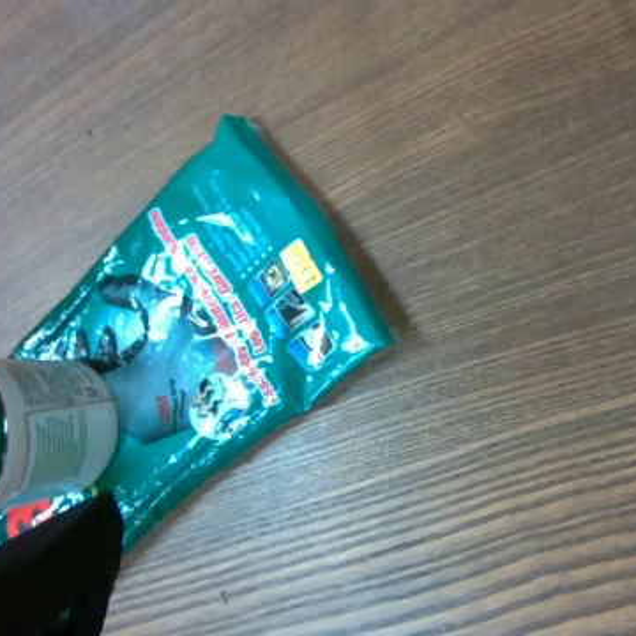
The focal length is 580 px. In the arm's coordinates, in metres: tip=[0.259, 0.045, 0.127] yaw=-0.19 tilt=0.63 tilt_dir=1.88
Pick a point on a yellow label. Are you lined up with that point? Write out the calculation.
Yellow label: pixel (299, 262)
Where the gripper would land if lowered vertically: (514, 445)
Offset right in the image ≈ -0.087 m
Offset up in the image ≈ 0.075 m
Image right, in the arm's axes = (cos(yaw), sin(yaw)) = (cos(-0.19), sin(-0.19)) = (0.982, -0.189)
Image up, in the arm's axes = (-sin(yaw), cos(yaw)) = (0.189, 0.982)
Move = offset right × image right + offset up × image up = -0.087 × (0.982, -0.189) + 0.075 × (0.189, 0.982) = (-0.071, 0.090) m
New position = tip + move = (0.259, 0.045) + (-0.071, 0.090) = (0.188, 0.135) m
Distance to move = √((-0.071)² + 0.090²) = 0.115 m
Lined up (within 0.02 m)? 0.115 ≥ 0.02, so no
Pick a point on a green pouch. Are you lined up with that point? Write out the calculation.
Green pouch: pixel (219, 317)
Where the gripper would land if lowered vertically: (514, 445)
Offset right in the image ≈ -0.128 m
Offset up in the image ≈ 0.053 m
Image right, in the arm's axes = (cos(yaw), sin(yaw)) = (cos(-0.19), sin(-0.19)) = (0.982, -0.189)
Image up, in the arm's axes = (-sin(yaw), cos(yaw)) = (0.189, 0.982)
Move = offset right × image right + offset up × image up = -0.128 × (0.982, -0.189) + 0.053 × (0.189, 0.982) = (-0.116, 0.076) m
New position = tip + move = (0.259, 0.045) + (-0.116, 0.076) = (0.143, 0.121) m
Distance to move = √((-0.116)² + 0.076²) = 0.139 m
Lined up (within 0.02 m)? 0.139 ≥ 0.02, so no
